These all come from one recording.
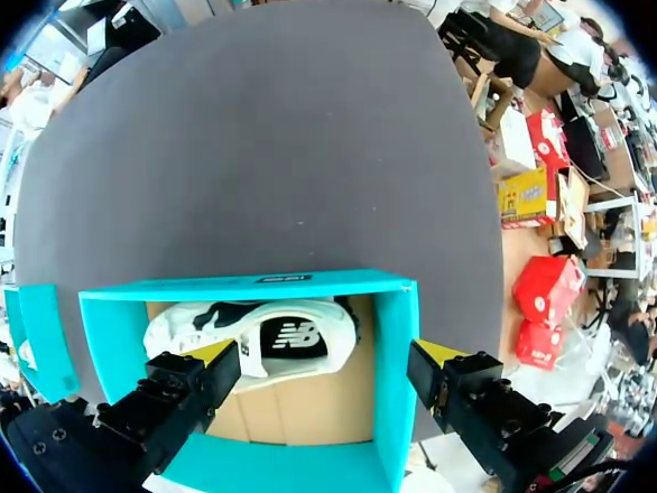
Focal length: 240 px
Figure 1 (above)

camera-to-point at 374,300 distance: 306 millimetres
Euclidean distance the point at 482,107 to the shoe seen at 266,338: 1344 millimetres
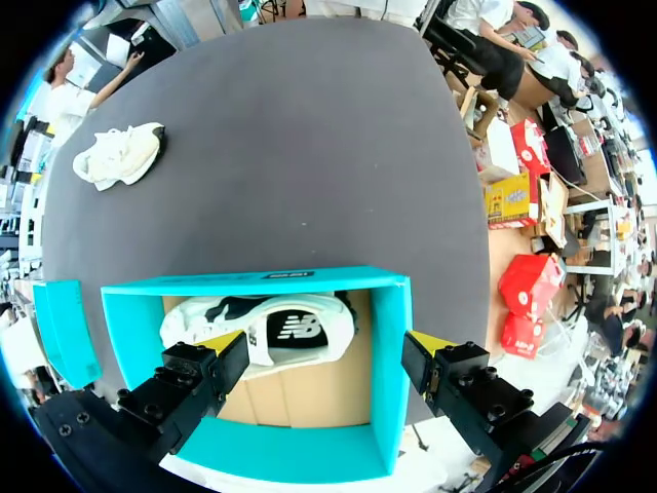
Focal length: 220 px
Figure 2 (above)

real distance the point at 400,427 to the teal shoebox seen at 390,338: 109 millimetres
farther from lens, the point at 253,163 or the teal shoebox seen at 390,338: The point at 253,163
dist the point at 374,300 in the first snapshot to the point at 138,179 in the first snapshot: 438 millimetres
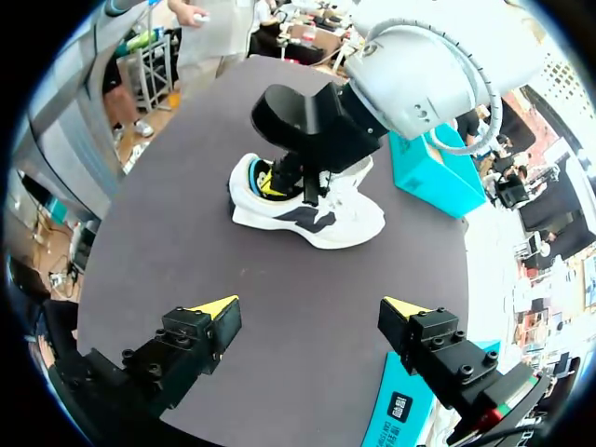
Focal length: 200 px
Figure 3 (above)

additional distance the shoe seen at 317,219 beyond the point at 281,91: 158 millimetres
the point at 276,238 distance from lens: 342 millimetres
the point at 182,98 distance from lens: 684 millimetres
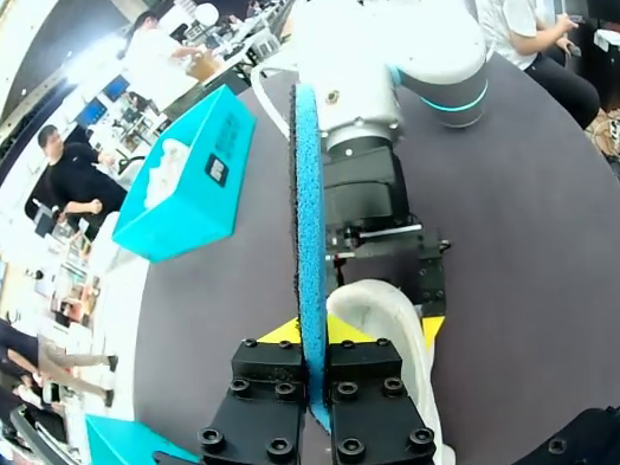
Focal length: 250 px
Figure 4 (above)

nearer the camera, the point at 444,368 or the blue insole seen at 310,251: The blue insole seen at 310,251
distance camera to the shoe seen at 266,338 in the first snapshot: 256 millimetres
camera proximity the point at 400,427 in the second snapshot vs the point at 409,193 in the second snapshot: The point at 400,427 in the second snapshot
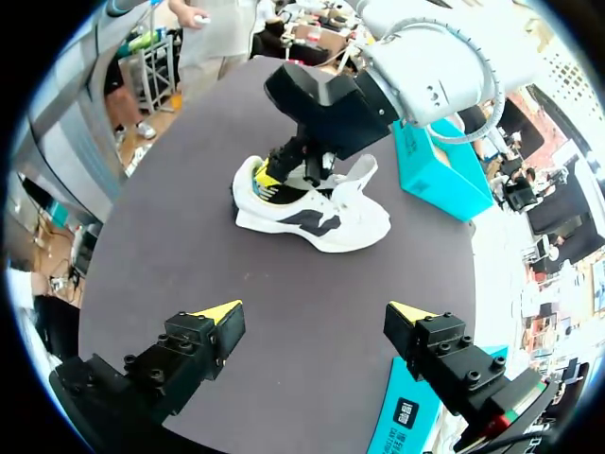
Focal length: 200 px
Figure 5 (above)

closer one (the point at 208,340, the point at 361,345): The point at 208,340
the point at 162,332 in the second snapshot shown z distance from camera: 240 millimetres
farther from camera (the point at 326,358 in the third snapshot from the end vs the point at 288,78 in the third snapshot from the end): The point at 288,78 in the third snapshot from the end
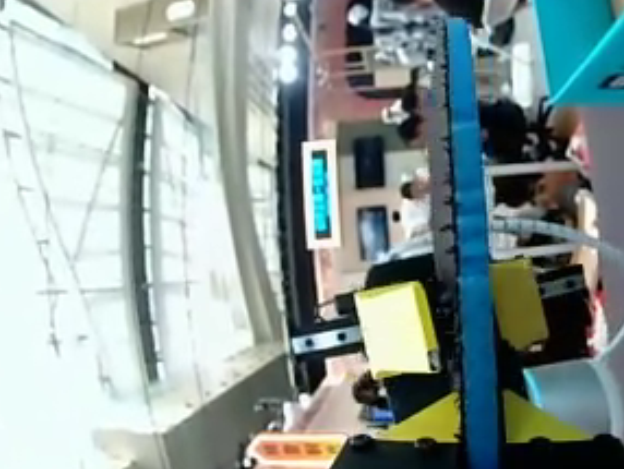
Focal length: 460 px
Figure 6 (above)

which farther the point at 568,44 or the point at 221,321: The point at 221,321
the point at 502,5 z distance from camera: 1607 millimetres
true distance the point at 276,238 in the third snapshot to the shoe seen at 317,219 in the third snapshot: 85 millimetres
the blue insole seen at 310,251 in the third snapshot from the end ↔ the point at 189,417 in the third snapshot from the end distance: 432 millimetres
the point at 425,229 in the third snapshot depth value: 468 millimetres
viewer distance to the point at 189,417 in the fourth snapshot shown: 300 millimetres
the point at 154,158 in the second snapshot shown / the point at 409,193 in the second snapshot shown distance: 453 millimetres
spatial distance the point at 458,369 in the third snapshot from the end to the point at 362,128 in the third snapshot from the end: 248 millimetres
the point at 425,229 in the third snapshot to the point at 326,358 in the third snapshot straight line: 403 millimetres
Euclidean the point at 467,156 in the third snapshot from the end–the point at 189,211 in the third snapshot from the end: 430 millimetres
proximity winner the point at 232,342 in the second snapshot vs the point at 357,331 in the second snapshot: The point at 232,342 in the second snapshot
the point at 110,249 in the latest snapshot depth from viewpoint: 5739 millimetres
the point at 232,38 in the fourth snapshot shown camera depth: 2310 millimetres
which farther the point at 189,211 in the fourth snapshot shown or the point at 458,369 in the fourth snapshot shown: The point at 189,211 in the fourth snapshot shown
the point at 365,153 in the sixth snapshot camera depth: 6413 millimetres
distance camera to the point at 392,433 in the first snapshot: 199 millimetres
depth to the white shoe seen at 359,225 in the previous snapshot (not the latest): 330 millimetres
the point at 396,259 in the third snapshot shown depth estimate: 401 millimetres
